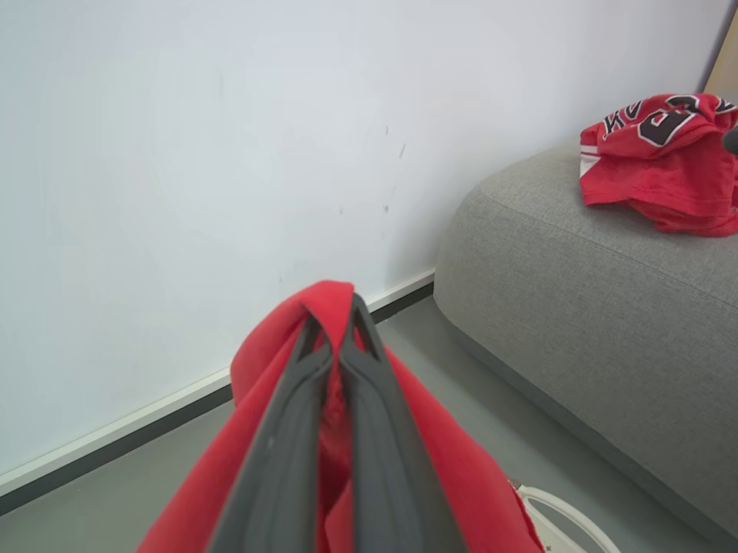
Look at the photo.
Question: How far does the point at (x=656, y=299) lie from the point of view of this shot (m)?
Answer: 0.39

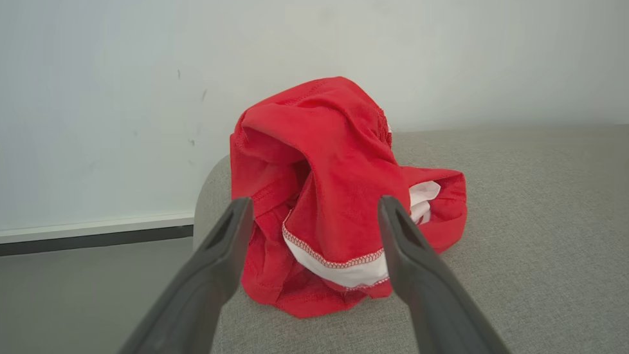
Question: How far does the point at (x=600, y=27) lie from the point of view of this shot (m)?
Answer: 0.54

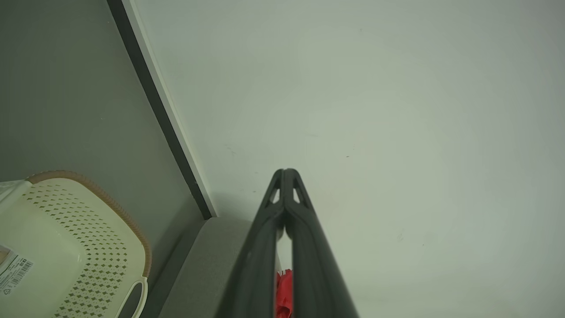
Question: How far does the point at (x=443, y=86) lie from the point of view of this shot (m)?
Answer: 0.45

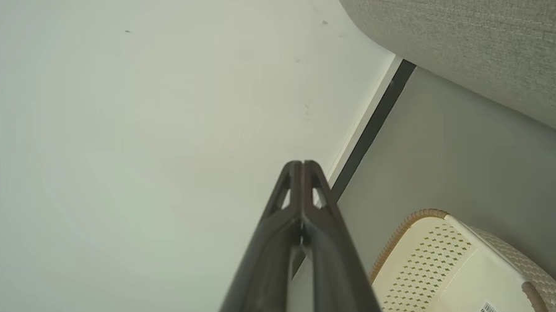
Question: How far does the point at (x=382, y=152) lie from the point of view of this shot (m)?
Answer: 0.71

